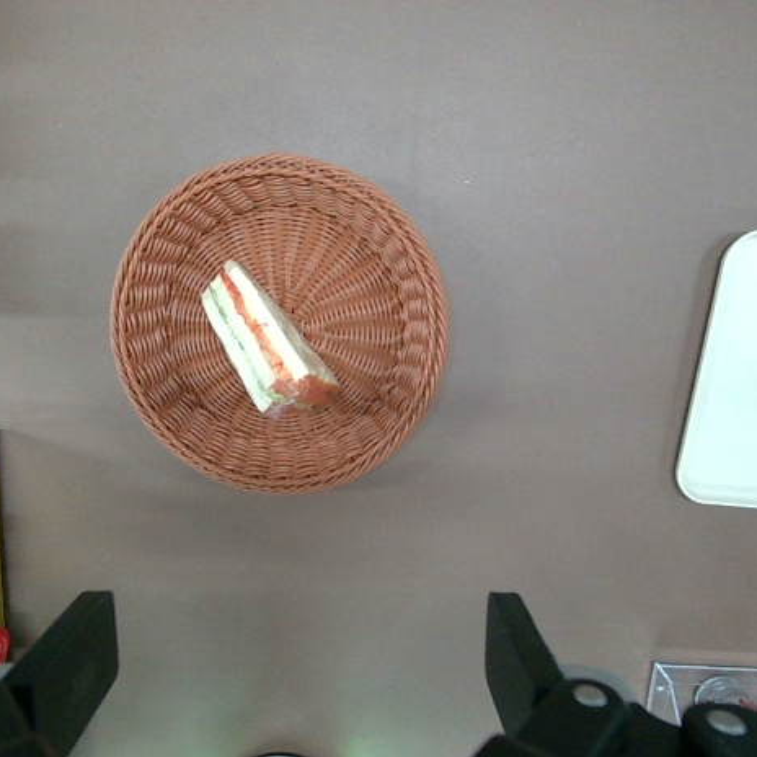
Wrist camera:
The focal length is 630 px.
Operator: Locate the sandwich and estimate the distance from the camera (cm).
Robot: 265,341, 50cm
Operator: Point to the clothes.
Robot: not in frame
